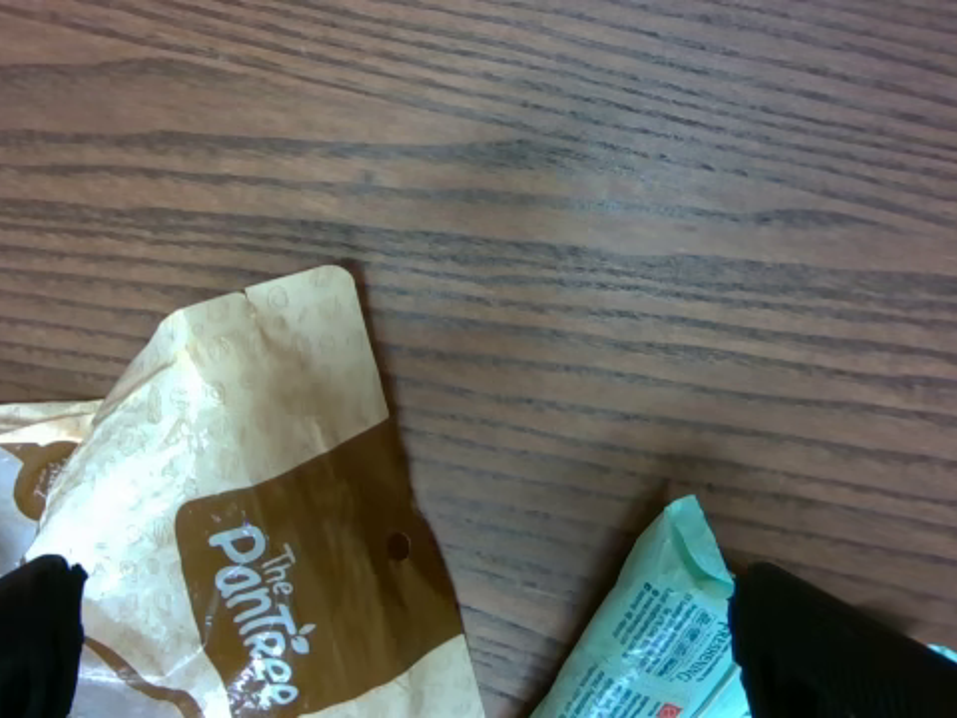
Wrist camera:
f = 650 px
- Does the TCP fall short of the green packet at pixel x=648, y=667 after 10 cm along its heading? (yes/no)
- No
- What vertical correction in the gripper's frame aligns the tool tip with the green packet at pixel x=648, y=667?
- The up/down move of the end effector in its own frame that lines it up with the green packet at pixel x=648, y=667 is 6.4 cm down.
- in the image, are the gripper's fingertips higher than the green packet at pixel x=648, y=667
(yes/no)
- Yes.
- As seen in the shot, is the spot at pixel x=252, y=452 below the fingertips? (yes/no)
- No.
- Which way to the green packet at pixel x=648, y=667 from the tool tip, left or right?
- In the photo, the green packet at pixel x=648, y=667 is found to the right of the gripper.
